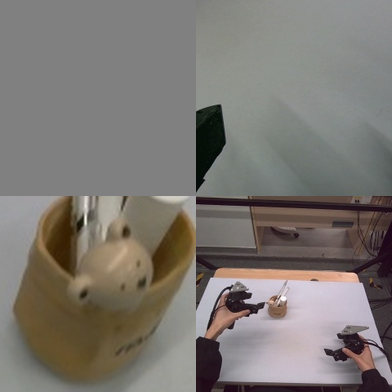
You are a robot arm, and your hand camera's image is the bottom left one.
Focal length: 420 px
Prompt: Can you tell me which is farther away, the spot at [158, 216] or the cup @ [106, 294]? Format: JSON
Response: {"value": "spot at [158, 216]"}

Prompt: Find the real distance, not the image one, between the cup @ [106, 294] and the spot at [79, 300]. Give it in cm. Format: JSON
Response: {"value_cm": 1.0}

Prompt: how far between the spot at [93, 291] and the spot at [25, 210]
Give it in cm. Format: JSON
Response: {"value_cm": 16.3}

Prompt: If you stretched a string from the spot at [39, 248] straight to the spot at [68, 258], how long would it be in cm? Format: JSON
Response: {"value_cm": 4.2}

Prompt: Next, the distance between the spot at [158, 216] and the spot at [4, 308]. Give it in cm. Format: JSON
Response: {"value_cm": 11.0}

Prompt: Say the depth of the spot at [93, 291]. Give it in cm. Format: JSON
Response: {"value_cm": 15.5}

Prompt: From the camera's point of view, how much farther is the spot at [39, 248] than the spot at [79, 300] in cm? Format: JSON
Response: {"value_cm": 2.5}

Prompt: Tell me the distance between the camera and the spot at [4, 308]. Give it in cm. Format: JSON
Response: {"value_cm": 24.9}

